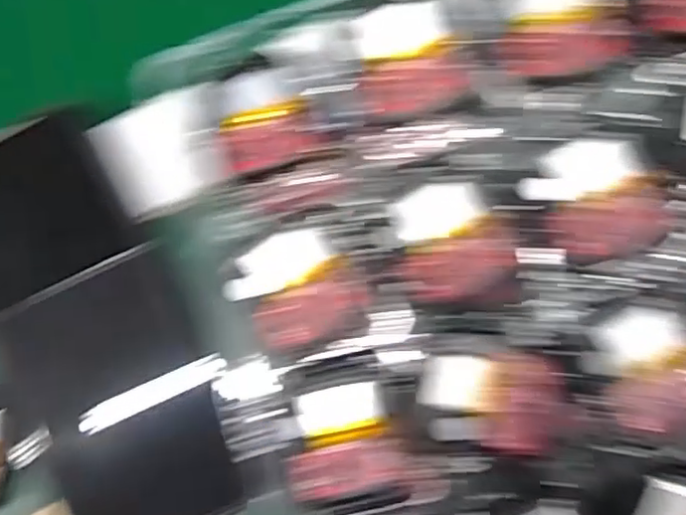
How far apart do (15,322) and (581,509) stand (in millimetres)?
211

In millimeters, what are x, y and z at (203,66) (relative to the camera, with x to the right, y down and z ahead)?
(-49, -67, 224)

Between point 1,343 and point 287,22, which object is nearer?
point 287,22

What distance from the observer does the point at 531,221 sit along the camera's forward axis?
203 millimetres

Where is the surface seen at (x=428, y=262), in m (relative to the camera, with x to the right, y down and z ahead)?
(0.027, 0.002, 0.207)

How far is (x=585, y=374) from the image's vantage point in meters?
0.201

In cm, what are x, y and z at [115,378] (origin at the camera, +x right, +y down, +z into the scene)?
(-8.5, 4.5, 24.0)

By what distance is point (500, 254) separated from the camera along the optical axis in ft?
0.669

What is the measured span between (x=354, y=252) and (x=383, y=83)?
2.26 inches

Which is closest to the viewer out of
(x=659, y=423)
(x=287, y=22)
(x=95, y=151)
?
(x=659, y=423)

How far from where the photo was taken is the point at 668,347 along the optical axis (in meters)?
0.197

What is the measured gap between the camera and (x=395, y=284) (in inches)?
8.24

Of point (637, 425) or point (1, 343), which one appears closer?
point (637, 425)

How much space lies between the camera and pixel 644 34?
8.07 inches

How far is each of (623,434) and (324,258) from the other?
108 mm

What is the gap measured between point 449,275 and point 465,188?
0.029 m

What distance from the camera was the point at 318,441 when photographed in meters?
0.212

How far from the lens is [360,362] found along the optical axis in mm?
215

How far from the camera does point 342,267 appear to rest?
21.1 centimetres

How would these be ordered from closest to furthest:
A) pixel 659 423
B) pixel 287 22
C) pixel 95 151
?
pixel 659 423 < pixel 287 22 < pixel 95 151

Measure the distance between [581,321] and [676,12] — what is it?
3.95 inches

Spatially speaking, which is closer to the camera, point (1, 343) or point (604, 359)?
point (604, 359)

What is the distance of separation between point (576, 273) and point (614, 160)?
0.037 m
